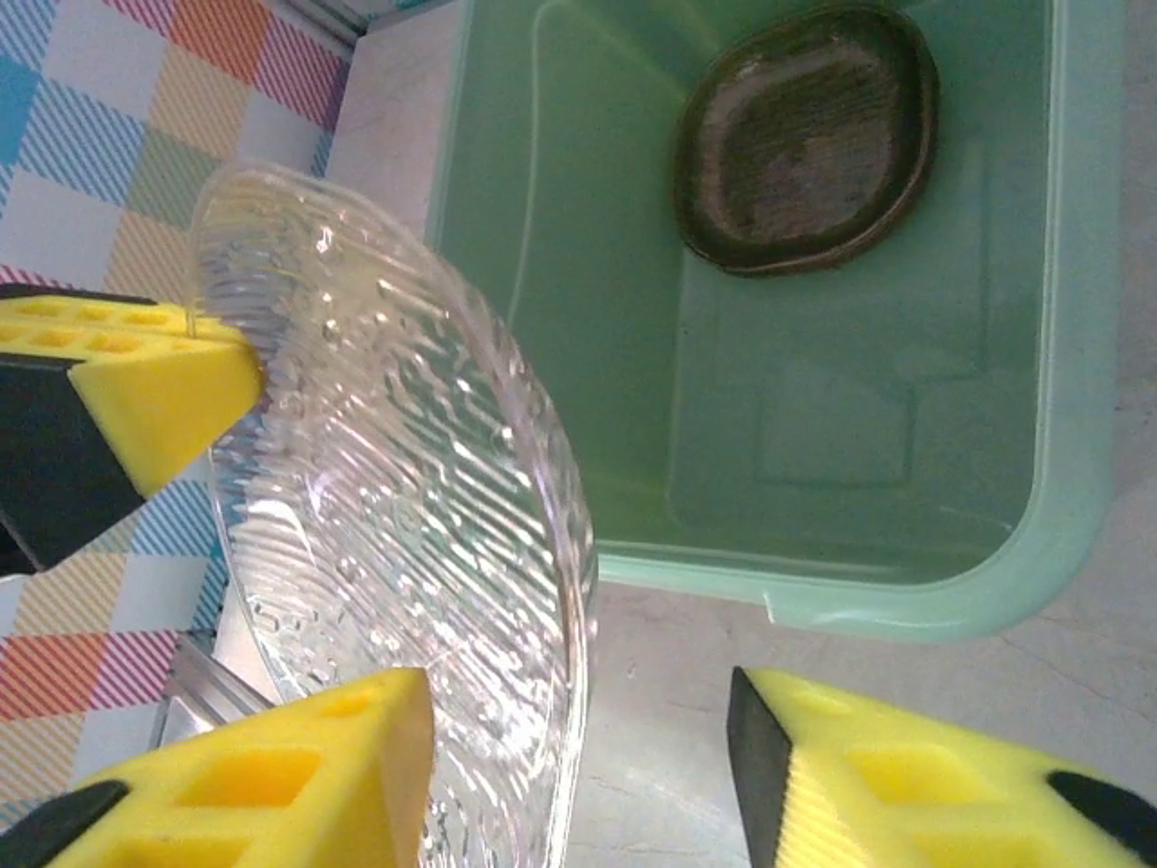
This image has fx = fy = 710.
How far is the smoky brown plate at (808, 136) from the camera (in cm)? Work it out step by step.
Physical size ~ 14.7 cm
Edge pixels: (677, 139), (933, 139)
Size in pixels = 933 - 677 = 256 px
Distance = focal length * physical size / size in pixels = 710 * 14.7 / 256 = 40.8 cm
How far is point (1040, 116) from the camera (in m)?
0.347
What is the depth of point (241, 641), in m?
0.733
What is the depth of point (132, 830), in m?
0.057
